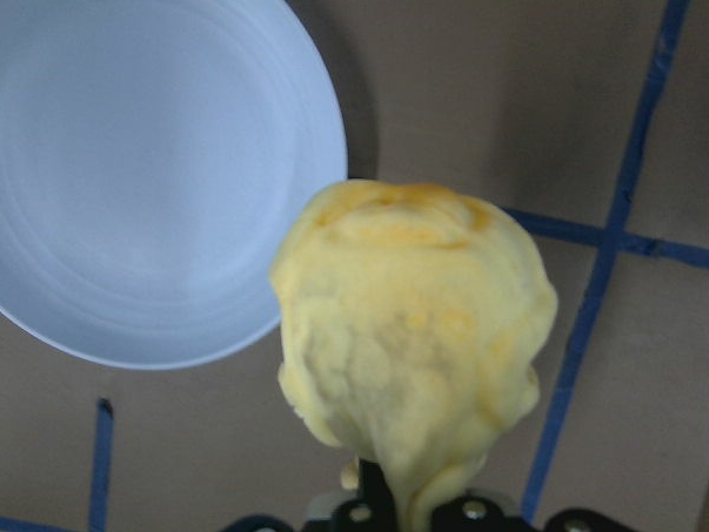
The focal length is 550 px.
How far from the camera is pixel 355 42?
259 mm

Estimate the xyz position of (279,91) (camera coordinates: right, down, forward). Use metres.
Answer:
(-0.035, -0.083, 0.259)

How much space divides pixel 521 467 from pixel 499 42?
0.226 meters

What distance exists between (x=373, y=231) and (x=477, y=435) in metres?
0.057

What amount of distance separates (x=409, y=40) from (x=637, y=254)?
15.6 cm

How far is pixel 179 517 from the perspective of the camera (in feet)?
1.055

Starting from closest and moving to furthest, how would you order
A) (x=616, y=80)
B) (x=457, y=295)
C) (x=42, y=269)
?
(x=457, y=295) → (x=616, y=80) → (x=42, y=269)

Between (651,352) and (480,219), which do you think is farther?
(651,352)

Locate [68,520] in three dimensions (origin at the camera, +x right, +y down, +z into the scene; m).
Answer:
(-0.170, 0.152, 0.325)

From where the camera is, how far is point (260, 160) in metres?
0.269

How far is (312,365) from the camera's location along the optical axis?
140 millimetres

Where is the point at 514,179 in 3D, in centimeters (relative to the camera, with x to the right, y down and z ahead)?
(7.9, -4.3, 27.1)

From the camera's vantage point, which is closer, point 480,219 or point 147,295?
point 480,219

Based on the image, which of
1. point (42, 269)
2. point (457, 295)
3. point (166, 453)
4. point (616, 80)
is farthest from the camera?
point (166, 453)

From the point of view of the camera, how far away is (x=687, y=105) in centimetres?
26.1

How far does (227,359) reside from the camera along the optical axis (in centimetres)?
29.8

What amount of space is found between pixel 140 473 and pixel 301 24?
0.855ft

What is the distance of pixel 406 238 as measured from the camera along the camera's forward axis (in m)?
0.141

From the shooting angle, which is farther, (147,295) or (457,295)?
(147,295)

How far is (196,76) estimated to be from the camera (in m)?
0.263

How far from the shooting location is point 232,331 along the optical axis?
0.897 feet

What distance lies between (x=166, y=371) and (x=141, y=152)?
0.388 ft

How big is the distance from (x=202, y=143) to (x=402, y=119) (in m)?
0.098
